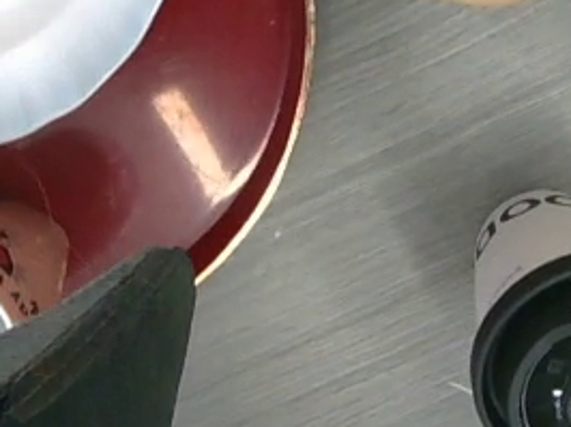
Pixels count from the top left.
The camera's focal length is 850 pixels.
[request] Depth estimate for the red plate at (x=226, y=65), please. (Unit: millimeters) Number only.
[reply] 369
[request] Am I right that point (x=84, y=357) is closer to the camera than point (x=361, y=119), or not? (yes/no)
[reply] Yes.
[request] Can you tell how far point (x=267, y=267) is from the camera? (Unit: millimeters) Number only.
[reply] 405
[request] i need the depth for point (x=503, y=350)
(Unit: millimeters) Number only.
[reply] 277
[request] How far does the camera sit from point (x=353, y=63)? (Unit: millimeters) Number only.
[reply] 367
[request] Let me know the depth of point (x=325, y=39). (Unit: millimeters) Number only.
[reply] 364
